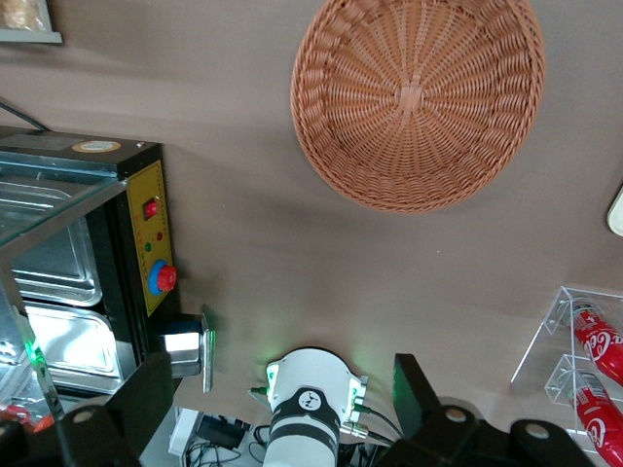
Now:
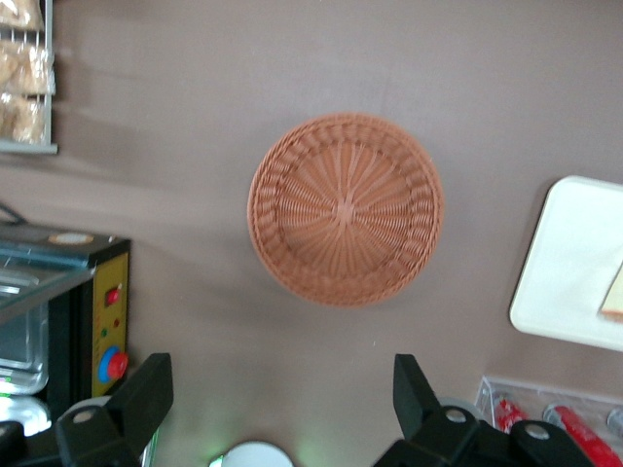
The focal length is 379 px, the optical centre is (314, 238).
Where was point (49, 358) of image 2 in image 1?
[98, 274]
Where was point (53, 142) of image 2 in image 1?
[54, 29]
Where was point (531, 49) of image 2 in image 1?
out of view
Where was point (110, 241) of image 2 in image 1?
[139, 147]
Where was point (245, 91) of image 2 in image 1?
out of view
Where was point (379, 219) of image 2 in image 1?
[453, 103]
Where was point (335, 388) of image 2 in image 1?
[393, 297]
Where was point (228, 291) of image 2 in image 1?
[273, 198]
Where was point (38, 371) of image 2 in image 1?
[91, 285]
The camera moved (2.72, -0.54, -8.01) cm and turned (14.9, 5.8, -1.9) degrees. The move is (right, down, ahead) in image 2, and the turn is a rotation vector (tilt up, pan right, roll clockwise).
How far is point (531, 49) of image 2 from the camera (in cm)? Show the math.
In image 1: out of view, so can't triangulate
Depth ≈ 55.7 cm
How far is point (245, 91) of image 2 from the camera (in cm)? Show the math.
In image 1: out of view, so can't triangulate
Depth ≈ 58.9 cm
